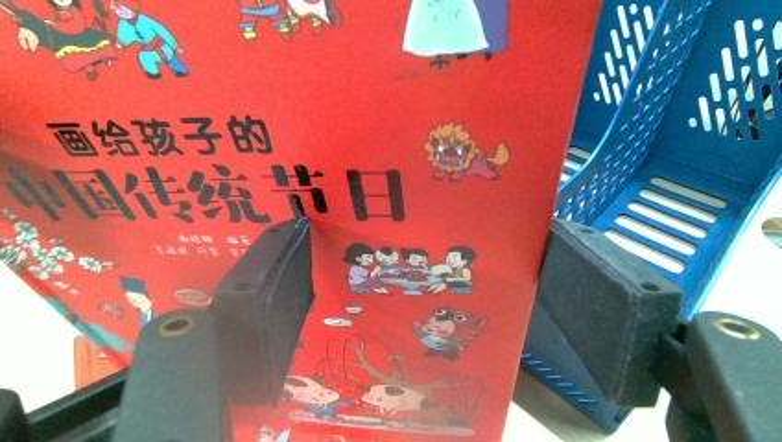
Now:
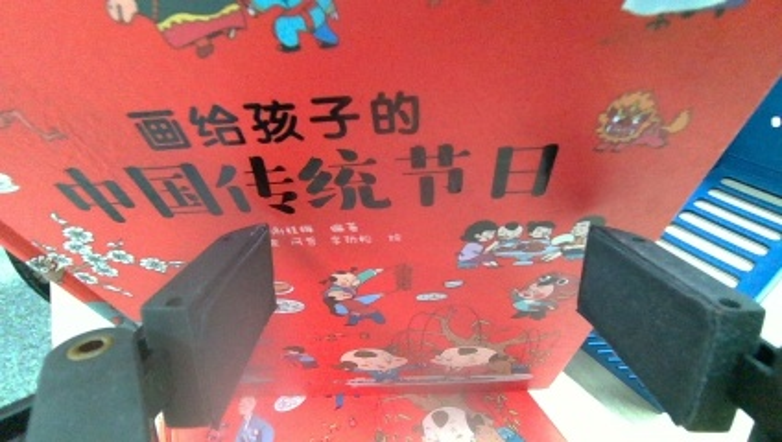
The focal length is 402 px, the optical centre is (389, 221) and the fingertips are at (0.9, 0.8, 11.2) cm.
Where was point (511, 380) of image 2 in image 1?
[453, 434]
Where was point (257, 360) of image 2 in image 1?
out of view
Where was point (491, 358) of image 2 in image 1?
[422, 403]
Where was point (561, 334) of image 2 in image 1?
[484, 381]
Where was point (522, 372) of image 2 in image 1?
[461, 426]
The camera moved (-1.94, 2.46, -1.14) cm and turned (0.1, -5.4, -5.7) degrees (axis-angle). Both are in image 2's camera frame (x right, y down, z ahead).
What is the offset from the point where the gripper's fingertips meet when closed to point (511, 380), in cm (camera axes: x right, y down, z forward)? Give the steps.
Match in image 1: (453, 434)
Lens distortion: small
With the camera's turn undone = (453, 434) rotated by (-0.1, 5.4, 5.7) degrees = (470, 446)
Disparity in y = 446 - 380 = 66 px
Pixels from centre = 446 - 221 = 225 px
Depth = (focal length * move down - pixels from centre * move ahead) / disparity = (402 * 2.46 - 225 * (-1.14)) / 66 = (988.92 - (-256.5)) / 66 = 1245.42 / 66 = 18.9 cm
Right of the camera = (x - centre x) * depth / focal length = (511 - 389) * 18.9 / 402 = 5.7 cm
Down from the camera = (y - centre y) * depth / focal length = (380 - 221) * 18.9 / 402 = 7.5 cm
Offset = (right, down, depth) - fingertips = (5.7, 7.5, 18.9) - (0.9, 0.8, 11.2) = (4.8, 6.7, 7.7) cm
Between the fingers? no
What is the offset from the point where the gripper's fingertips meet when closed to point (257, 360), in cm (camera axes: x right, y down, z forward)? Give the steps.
Match in image 1: out of view, so can't triangulate
Depth ≈ 17.2 cm
Right of the camera = (x - centre x) * depth / focal length = (257 - 389) * 17.2 / 402 = -5.6 cm
Down from the camera = (y - centre y) * depth / focal length = (360 - 221) * 17.2 / 402 = 5.9 cm
Offset = (right, down, depth) - fingertips = (-5.6, 5.9, 17.2) - (0.9, 0.8, 11.2) = (-6.5, 5.1, 6.0) cm
Between the fingers? no
